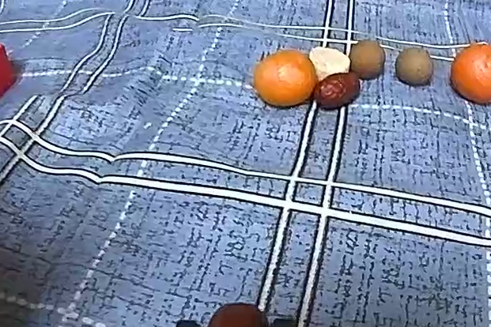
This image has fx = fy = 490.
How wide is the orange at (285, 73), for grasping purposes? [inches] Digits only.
1.2
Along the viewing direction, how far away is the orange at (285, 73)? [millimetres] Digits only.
230
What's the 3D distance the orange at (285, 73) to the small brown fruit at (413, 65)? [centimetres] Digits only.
7.5
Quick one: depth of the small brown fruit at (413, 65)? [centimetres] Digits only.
24.4
